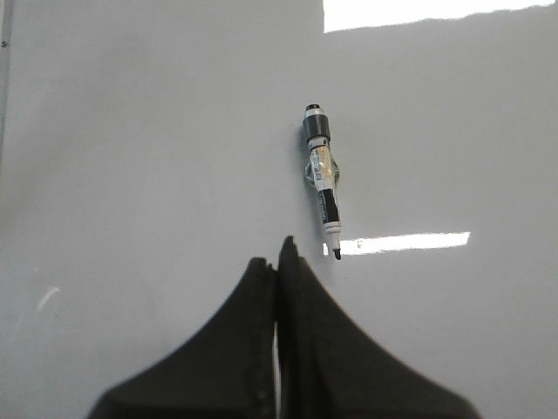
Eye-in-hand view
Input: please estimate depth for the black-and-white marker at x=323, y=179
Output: 35.9 centimetres
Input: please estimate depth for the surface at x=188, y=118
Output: 40.2 centimetres
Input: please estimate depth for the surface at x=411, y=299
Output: 35.6 centimetres
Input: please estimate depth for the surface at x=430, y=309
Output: 35.4 centimetres
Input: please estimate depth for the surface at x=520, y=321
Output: 34.8 centimetres
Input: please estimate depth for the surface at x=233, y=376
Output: 6.4 centimetres
